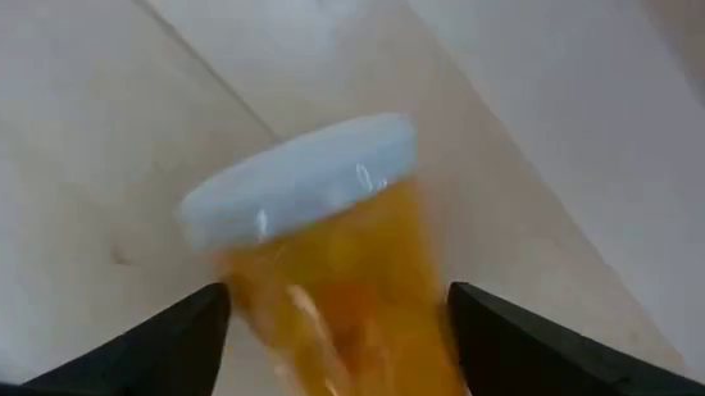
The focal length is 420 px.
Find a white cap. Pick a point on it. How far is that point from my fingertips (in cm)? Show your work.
Where the fingertips would meet: at (341, 303), depth ≈ 10.9 cm
White cap: at (299, 182), depth ≈ 9.3 cm
Ahead = object depth − fingertip depth = 9.3 − 10.9 = -1.6 cm
Right of the fingertips ≈ -1.1 cm
Down from the fingertips ≈ -3.0 cm
Straight-line distance = √(ahead² + right² + down²) = √((-1.6)² + (-1.1)² + (-3.0)²) = 3.6 cm
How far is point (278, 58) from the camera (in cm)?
10.1
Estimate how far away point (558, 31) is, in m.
0.104
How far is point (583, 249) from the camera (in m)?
0.119
